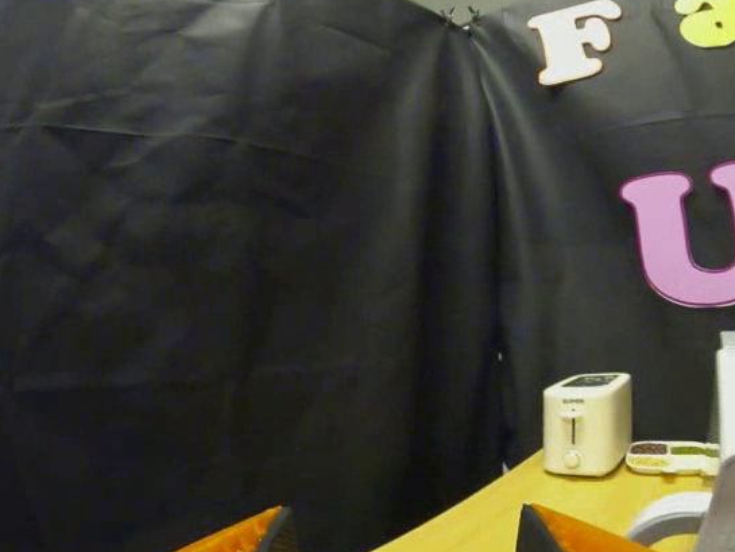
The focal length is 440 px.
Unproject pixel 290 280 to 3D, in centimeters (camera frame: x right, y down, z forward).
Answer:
(-11.3, 0.5, 62.7)

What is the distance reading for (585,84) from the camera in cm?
82.2

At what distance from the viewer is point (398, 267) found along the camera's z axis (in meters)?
0.757

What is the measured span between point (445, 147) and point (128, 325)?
29.07 inches

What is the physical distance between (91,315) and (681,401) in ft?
3.194

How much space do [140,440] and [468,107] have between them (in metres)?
1.049

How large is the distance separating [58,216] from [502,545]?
0.693 metres

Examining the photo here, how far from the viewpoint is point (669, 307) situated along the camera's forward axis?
2.191ft

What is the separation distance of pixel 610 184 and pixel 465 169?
0.322 m

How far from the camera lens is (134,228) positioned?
1.646 feet

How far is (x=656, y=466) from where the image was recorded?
0.519m

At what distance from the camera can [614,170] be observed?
0.768m

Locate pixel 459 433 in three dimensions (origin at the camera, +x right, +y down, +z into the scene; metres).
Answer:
(0.181, 0.356, 0.791)

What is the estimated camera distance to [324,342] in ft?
2.108

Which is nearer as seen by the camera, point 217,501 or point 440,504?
point 217,501

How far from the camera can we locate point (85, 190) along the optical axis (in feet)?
1.526

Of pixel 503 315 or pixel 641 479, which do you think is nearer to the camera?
pixel 641 479

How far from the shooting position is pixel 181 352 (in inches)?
20.27

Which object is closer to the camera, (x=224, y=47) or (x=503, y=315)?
(x=224, y=47)

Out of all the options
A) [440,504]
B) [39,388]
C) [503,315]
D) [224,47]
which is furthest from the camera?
[503,315]

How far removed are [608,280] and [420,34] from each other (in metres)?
0.825

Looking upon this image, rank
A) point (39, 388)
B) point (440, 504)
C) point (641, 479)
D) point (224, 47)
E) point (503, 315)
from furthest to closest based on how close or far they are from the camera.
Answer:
point (503, 315) > point (440, 504) > point (224, 47) > point (641, 479) > point (39, 388)

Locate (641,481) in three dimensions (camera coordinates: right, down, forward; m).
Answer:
(0.414, 0.343, 0.486)
